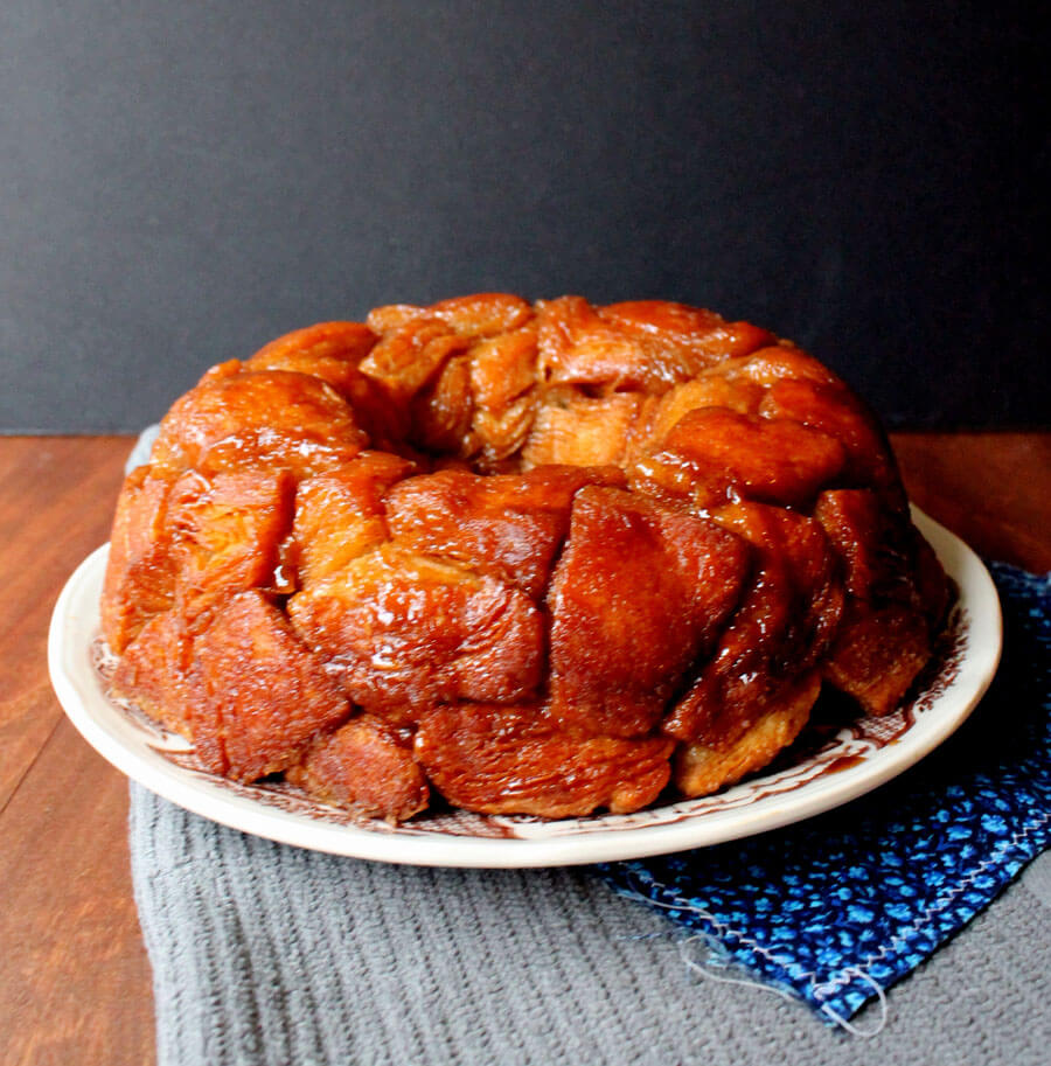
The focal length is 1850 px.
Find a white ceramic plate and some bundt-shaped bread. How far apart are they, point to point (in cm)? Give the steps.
White ceramic plate: pixel (517, 834), depth ≈ 52.2 cm
Bundt-shaped bread: pixel (516, 557), depth ≈ 53.1 cm
Gap in the image plane ≈ 7.8 cm
Depth gap = 53.1 - 52.2 = 0.9 cm
Distance = √(gap in the image plane² + depth gap²) = √(7.8² + 0.9²) = 7.9 cm
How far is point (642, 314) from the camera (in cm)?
67.4
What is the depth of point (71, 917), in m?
0.565
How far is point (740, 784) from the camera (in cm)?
54.3
